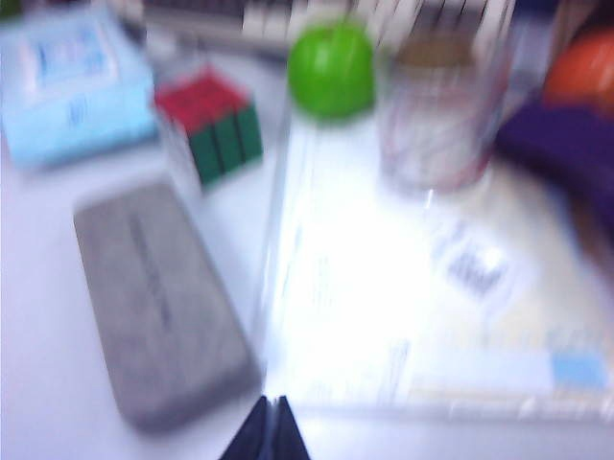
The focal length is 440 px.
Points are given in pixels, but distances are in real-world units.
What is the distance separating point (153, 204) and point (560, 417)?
0.248 meters

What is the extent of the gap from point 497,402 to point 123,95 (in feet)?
1.087

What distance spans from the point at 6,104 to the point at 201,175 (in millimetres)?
172

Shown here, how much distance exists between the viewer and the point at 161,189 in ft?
0.917

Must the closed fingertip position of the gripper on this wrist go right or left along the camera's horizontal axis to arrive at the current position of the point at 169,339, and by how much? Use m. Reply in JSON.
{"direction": "left", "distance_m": 0.059}

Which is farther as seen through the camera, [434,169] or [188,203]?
[188,203]

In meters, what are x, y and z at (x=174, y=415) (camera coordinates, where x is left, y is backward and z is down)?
(0.062, -0.197, 0.084)

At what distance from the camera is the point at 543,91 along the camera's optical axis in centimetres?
33.3

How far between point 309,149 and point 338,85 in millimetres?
53

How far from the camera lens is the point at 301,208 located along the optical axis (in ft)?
0.995

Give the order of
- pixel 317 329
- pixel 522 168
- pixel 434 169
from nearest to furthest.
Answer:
pixel 317 329, pixel 434 169, pixel 522 168

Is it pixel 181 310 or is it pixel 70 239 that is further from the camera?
pixel 70 239

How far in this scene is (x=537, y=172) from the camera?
0.974ft

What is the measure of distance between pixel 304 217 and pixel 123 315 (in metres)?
0.129

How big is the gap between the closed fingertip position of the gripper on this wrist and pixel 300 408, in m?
0.133

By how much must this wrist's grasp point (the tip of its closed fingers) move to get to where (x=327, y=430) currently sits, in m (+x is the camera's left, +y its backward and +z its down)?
(-0.016, -0.115, 0.060)

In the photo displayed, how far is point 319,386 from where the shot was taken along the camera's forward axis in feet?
0.725

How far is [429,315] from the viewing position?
0.786ft

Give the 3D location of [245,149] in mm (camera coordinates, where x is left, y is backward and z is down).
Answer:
(51, -331, -60)

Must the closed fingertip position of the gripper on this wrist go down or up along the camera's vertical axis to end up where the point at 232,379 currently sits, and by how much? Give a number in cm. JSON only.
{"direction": "down", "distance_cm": 3.2}

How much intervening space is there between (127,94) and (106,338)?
8.38 inches

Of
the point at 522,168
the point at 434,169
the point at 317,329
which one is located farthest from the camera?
the point at 522,168

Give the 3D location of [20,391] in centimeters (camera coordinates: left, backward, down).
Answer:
(15.4, -23.1, 8.6)

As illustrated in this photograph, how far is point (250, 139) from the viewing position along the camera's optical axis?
32.8 centimetres

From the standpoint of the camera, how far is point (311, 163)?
1.096 feet

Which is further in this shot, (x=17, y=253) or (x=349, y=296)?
(x=17, y=253)

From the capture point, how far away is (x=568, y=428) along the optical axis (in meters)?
0.206
